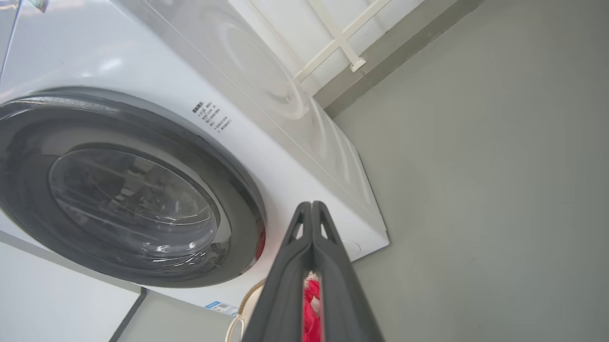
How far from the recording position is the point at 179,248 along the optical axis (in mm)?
557

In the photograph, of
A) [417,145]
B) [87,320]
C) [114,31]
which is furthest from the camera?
[87,320]

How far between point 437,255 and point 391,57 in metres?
0.929

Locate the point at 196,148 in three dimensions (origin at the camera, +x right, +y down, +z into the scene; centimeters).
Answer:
(-14.7, -5.8, 32.3)

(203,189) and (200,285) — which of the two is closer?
(203,189)

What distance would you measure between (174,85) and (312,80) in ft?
3.755

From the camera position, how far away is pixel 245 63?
17.91 inches

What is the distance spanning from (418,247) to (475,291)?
142 mm

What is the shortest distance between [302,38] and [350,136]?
59.0cm

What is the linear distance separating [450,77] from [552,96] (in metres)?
0.339

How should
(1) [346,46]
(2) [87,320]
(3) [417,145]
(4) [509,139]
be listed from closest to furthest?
(4) [509,139], (3) [417,145], (1) [346,46], (2) [87,320]

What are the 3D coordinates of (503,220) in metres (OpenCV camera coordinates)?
(0.388, 0.060, 0.443)

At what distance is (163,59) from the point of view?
0.290 m

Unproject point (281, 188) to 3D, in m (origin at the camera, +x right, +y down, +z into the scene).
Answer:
(-0.040, -0.003, 0.431)

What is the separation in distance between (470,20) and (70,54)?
1243 mm

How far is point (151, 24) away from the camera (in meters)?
0.276

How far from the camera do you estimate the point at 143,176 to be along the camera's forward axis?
453mm

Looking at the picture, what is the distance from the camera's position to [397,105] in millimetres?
906

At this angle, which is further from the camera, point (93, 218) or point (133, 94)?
point (93, 218)

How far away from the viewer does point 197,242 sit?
54.0cm

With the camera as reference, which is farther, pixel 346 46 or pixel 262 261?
pixel 346 46

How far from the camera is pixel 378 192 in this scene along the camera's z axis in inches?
28.18

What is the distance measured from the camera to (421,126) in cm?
75.2
